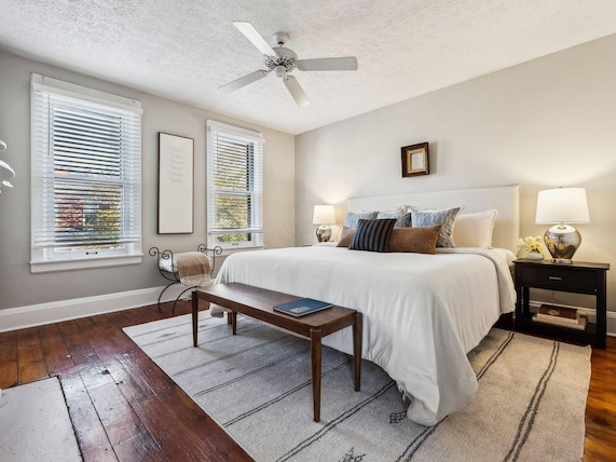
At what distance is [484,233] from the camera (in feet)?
9.45

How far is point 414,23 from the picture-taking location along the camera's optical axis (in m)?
2.40

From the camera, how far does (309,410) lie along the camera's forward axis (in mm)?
1563

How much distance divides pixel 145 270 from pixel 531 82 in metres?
4.59

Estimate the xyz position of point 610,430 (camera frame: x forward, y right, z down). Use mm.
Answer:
(1406, 1392, 918)

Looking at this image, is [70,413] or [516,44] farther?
[516,44]

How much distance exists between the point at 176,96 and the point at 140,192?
1.25 metres

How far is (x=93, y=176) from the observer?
3.26 m

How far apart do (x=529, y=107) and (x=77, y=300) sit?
4.96 metres

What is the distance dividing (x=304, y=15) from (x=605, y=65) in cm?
263

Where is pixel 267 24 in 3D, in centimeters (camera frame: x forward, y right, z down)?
(240, -32, -162)

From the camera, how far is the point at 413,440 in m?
1.34

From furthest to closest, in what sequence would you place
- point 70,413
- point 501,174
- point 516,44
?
point 501,174 > point 516,44 > point 70,413

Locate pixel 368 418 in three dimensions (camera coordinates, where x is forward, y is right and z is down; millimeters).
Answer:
(1502, 296, 922)

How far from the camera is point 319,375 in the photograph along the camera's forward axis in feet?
4.85

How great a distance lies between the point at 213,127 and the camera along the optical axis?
4224 millimetres

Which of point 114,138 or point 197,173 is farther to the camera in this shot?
point 197,173

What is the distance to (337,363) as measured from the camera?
82.2 inches

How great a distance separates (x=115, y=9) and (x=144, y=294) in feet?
9.11

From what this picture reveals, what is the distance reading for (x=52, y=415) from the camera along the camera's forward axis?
1.57 meters

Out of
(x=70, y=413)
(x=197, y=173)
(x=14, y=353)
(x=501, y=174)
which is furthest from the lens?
(x=197, y=173)

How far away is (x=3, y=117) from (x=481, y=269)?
4216 millimetres
